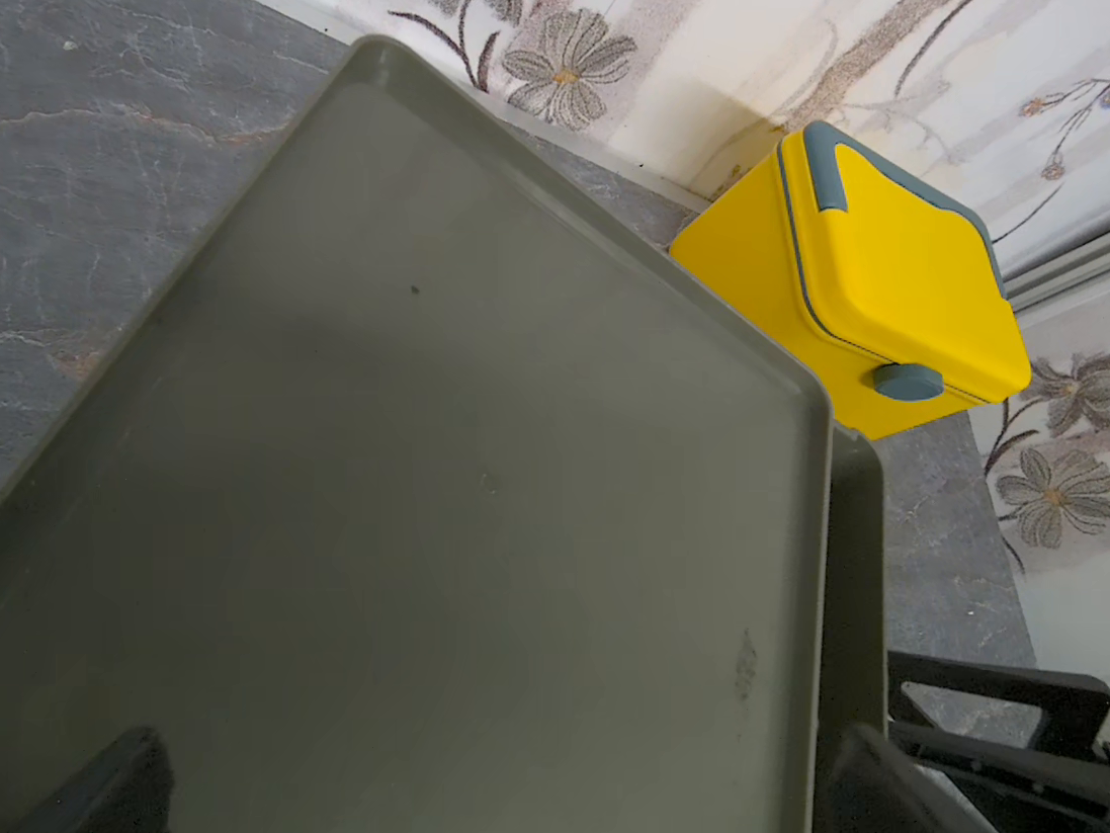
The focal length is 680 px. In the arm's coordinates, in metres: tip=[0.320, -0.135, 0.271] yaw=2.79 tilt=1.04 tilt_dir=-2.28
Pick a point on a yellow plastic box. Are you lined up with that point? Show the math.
Yellow plastic box: at (831, 245)
Going straight down, the gripper lands at: (356, 759)
Gap right in the image: about 0.308 m
Gap up in the image: about 0.265 m
Image right, in the arm's axes = (cos(yaw), sin(yaw)) = (cos(2.79), sin(2.79)) = (-0.939, 0.344)
Image up, in the arm's axes = (-sin(yaw), cos(yaw)) = (-0.344, -0.939)
Move = gap right * image right + gap up * image up = 0.308 * (-0.939, 0.344) + 0.265 * (-0.344, -0.939) = (-0.380, -0.143) m
New position = tip + move = (0.320, -0.135) + (-0.380, -0.143) = (-0.060, -0.278) m
Length of the move = sqrt((-0.380)^2 + (-0.143)^2) = 0.406 m
Lined up (within 0.02 m)? 0.406 >= 0.02, so no
